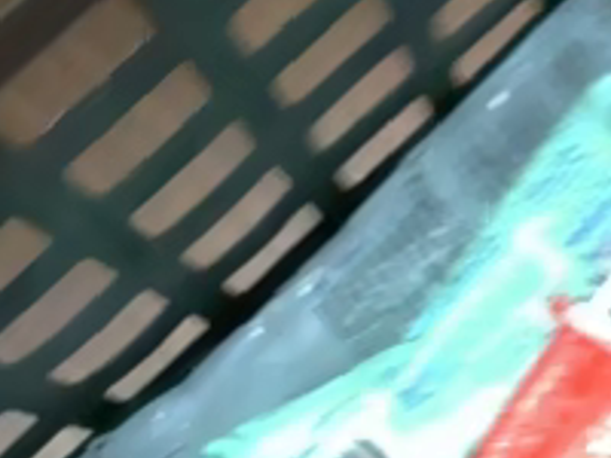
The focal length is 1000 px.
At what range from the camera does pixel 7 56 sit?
142 mm

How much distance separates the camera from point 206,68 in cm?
17.2

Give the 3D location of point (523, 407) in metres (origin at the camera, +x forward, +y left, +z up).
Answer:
(0.197, -0.045, -0.036)

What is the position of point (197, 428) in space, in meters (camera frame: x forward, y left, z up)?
(0.224, 0.023, -0.044)

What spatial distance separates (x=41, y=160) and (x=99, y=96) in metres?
0.013

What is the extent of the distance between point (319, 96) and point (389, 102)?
0.085 ft

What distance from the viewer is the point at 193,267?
0.215 meters

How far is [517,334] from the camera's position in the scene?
20.1cm

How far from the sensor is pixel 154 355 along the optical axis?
0.751ft

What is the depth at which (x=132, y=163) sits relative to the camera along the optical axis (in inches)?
6.97

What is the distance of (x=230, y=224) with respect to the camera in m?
0.212

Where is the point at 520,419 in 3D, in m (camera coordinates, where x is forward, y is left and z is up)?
(0.196, -0.044, -0.039)

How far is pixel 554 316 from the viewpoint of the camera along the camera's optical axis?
200 mm

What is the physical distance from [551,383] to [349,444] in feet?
0.142

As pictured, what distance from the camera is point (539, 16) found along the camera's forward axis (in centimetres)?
23.2

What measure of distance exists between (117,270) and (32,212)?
31 mm
